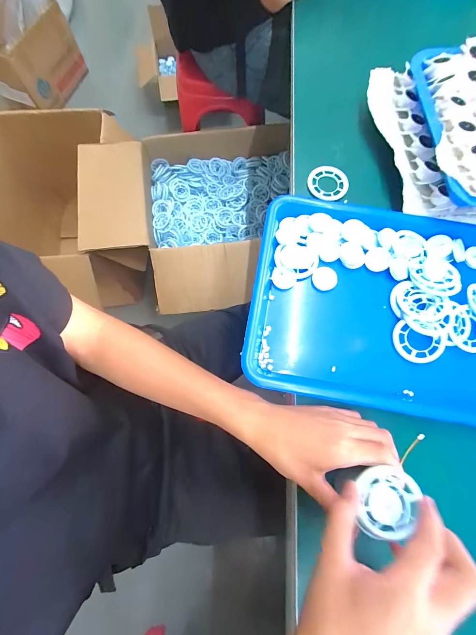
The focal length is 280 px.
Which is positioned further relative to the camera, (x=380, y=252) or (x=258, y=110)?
(x=258, y=110)

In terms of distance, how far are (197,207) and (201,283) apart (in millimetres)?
318

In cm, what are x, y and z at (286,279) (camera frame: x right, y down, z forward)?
(6.3, -4.9, 36.4)

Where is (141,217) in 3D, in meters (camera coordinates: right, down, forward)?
(-0.385, -0.396, 1.112)

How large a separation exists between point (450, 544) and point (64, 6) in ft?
7.142

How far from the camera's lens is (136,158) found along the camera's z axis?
873 mm

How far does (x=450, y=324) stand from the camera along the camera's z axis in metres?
0.339

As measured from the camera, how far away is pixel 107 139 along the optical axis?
2.707 ft

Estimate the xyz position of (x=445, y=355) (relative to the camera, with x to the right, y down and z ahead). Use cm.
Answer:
(25.3, 4.6, 34.2)

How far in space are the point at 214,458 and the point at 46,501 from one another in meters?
0.330

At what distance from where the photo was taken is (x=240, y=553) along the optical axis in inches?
38.31

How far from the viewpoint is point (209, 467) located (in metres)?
0.518

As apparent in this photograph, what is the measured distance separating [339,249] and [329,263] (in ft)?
0.075

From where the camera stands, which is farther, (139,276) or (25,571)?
(139,276)

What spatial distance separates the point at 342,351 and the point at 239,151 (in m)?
0.791

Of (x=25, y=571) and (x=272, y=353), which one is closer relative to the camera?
(x=25, y=571)

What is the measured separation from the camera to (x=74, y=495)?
10.41 inches

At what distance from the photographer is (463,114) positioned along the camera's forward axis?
35.7cm

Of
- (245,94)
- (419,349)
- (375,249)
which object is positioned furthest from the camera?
(245,94)

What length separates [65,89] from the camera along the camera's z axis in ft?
4.632

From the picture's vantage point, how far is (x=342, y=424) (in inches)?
11.09

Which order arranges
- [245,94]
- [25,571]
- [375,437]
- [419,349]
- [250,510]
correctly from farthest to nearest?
[245,94] → [250,510] → [419,349] → [375,437] → [25,571]

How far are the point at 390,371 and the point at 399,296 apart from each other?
0.096m
